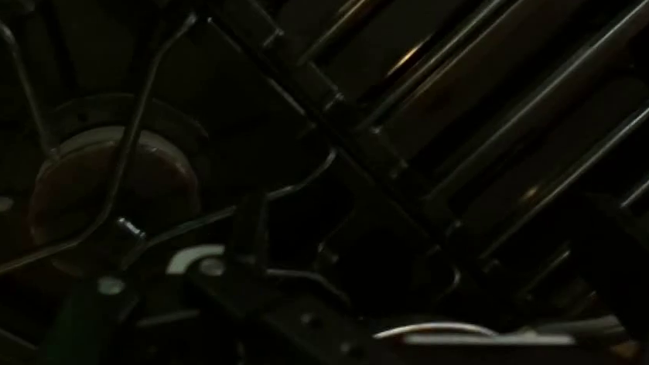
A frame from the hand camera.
the point at (495, 137) distance from the point at (135, 136) (cm) ... 22.1
the point at (239, 100) distance from the point at (479, 143) (cm) ... 15.7
the point at (646, 341) distance from the point at (90, 263) (cm) ... 27.9
the point at (479, 143) distance to camera (cm) ... 36.6
